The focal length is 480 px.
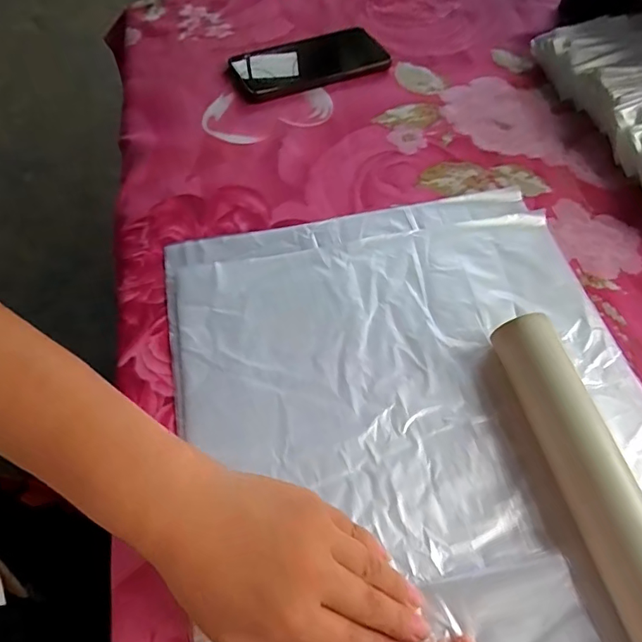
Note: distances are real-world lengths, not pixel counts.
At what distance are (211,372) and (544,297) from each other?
0.253 m

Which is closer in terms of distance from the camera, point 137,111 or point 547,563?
point 547,563

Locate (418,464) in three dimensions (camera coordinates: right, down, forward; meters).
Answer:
(0.061, 0.090, 0.297)

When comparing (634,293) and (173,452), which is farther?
(634,293)

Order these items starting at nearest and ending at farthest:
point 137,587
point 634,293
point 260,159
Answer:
point 137,587 → point 634,293 → point 260,159

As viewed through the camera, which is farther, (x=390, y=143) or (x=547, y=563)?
(x=390, y=143)

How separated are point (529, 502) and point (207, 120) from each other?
1.369 ft

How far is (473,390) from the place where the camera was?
319 mm

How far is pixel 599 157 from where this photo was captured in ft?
1.446

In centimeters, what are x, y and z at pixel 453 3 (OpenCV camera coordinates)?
(15.8, -38.0, 57.0)

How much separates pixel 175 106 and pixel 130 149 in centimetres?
8.6

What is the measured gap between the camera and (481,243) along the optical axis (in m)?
0.384

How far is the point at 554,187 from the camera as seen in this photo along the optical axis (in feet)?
1.383

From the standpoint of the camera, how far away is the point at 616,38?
0.465 metres

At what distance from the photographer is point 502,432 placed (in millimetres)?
305

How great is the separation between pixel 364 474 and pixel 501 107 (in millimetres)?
387

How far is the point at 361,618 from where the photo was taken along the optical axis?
22.8cm

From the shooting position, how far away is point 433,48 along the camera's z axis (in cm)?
52.1

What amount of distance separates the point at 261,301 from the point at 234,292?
0.87 inches

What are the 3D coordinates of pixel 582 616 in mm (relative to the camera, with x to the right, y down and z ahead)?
(134, 151, 244)

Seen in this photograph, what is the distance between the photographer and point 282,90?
1.559 ft

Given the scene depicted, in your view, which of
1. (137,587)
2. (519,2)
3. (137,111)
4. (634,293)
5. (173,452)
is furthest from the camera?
(519,2)

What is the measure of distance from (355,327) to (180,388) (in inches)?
5.05
